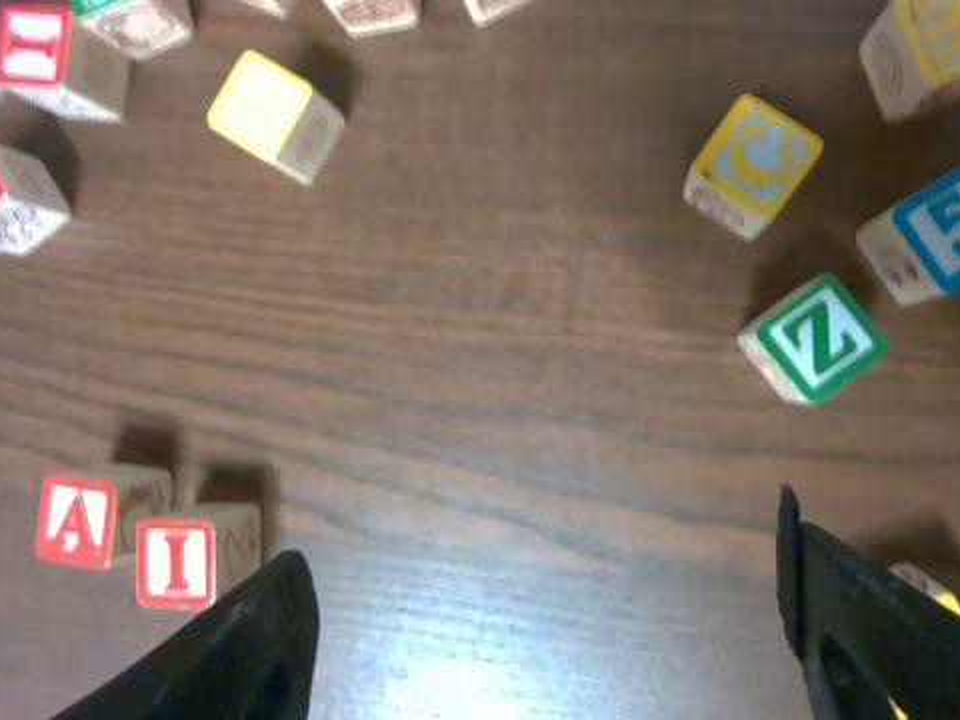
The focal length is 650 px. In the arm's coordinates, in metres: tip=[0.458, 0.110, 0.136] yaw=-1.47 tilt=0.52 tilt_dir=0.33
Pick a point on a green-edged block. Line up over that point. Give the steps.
Green-edged block: pixel (823, 341)
Spot straight below the gripper: (581, 485)
Gap right in the image: about 0.074 m
Gap up in the image: about 0.049 m
Image right, in the arm's axes = (cos(yaw), sin(yaw)) = (cos(-1.47), sin(-1.47)) = (0.101, -0.995)
Image up, in the arm's axes = (-sin(yaw), cos(yaw)) = (0.995, 0.101)
Move = gap right * image right + gap up * image up = 0.074 * (0.101, -0.995) + 0.049 * (0.995, 0.101) = (0.056, -0.069) m
Goal = tip + move = (0.458, 0.110) + (0.056, -0.069) = (0.514, 0.041) m
Distance to move = sqrt(0.056^2 + (-0.069)^2) = 0.089 m
Already lined up (within 0.02 m)? 0.089 >= 0.02, so no
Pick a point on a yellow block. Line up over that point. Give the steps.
Yellow block: pixel (263, 99)
Spot straight below the gripper: (581, 485)
Gap right in the image: about -0.107 m
Gap up in the image: about 0.132 m
Image right, in the arm's axes = (cos(yaw), sin(yaw)) = (cos(-1.47), sin(-1.47)) = (0.101, -0.995)
Image up, in the arm's axes = (-sin(yaw), cos(yaw)) = (0.995, 0.101)
Move = gap right * image right + gap up * image up = -0.107 * (0.101, -0.995) + 0.132 * (0.995, 0.101) = (0.121, 0.120) m
Goal = tip + move = (0.458, 0.110) + (0.121, 0.120) = (0.579, 0.230) m
Distance to move = sqrt(0.121^2 + 0.120^2) = 0.170 m
Already lined up (within 0.02 m)? 0.170 >= 0.02, so no
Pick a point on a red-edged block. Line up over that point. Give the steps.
Red-edged block: pixel (31, 37)
Spot straight below the gripper: (581, 485)
Gap right in the image: about -0.199 m
Gap up in the image: about 0.161 m
Image right, in the arm's axes = (cos(yaw), sin(yaw)) = (cos(-1.47), sin(-1.47)) = (0.101, -0.995)
Image up, in the arm's axes = (-sin(yaw), cos(yaw)) = (0.995, 0.101)
Move = gap right * image right + gap up * image up = -0.199 * (0.101, -0.995) + 0.161 * (0.995, 0.101) = (0.140, 0.214) m
Goal = tip + move = (0.458, 0.110) + (0.140, 0.214) = (0.598, 0.324) m
Distance to move = sqrt(0.140^2 + 0.214^2) = 0.256 m
Already lined up (within 0.02 m)? 0.256 >= 0.02, so no
